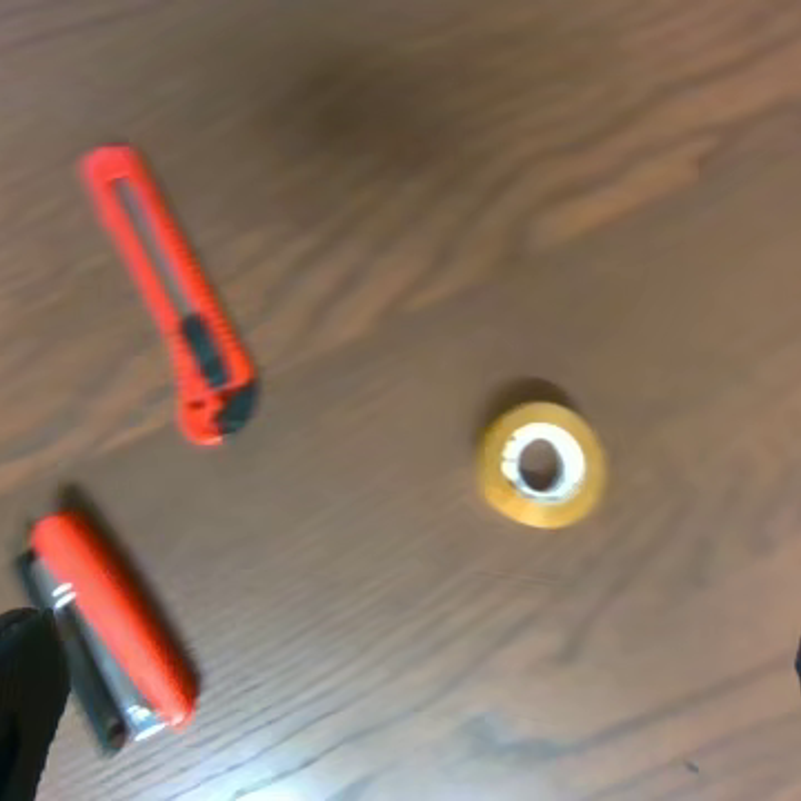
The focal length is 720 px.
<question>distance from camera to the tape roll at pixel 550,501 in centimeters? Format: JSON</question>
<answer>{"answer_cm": 32.3}</answer>
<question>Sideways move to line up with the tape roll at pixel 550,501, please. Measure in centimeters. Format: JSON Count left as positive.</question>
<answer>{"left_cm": -6.3}</answer>
